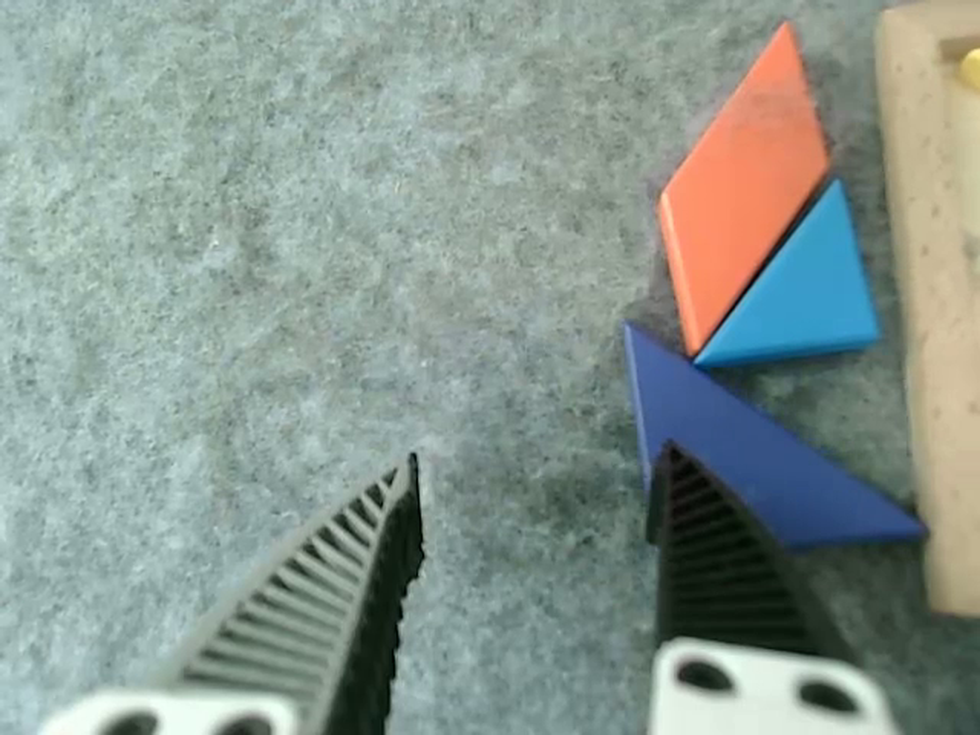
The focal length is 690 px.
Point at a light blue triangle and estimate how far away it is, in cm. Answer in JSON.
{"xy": [807, 305], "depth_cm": 13.5}
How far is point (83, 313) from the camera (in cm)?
19.0
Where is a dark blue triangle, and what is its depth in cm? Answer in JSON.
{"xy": [807, 501], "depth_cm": 12.7}
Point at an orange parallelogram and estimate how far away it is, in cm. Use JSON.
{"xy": [732, 198], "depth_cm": 14.5}
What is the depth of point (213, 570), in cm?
16.4
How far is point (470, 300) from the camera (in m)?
0.162
